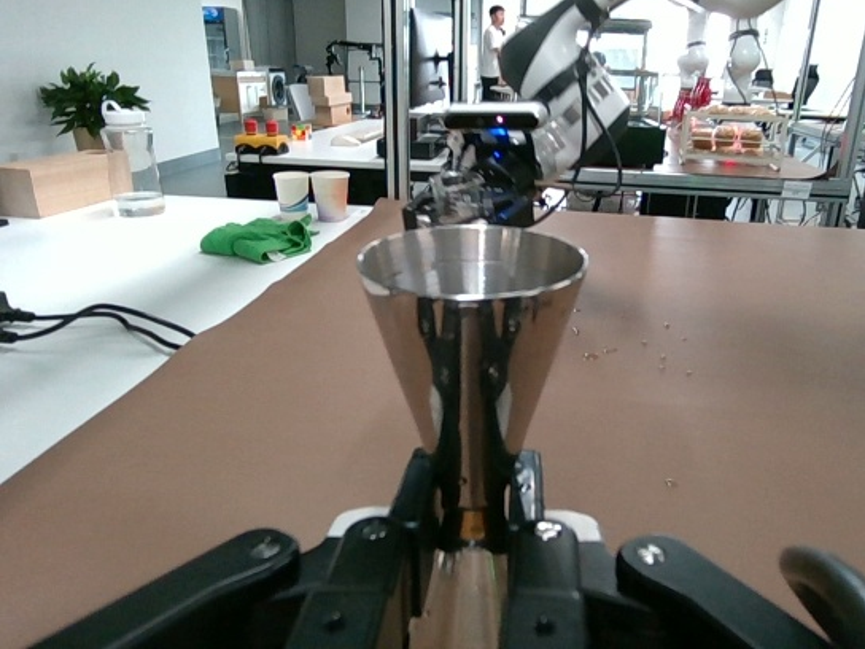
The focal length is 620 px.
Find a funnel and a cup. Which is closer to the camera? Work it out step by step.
Funnel: pixel (471, 299), depth ≈ 11.0 cm
Cup: pixel (329, 183), depth ≈ 115.9 cm
Compare the depths: 11.0 < 115.9
Closer to the camera: funnel
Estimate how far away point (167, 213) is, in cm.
118.8
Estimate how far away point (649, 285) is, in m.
0.875
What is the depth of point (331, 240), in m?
1.018
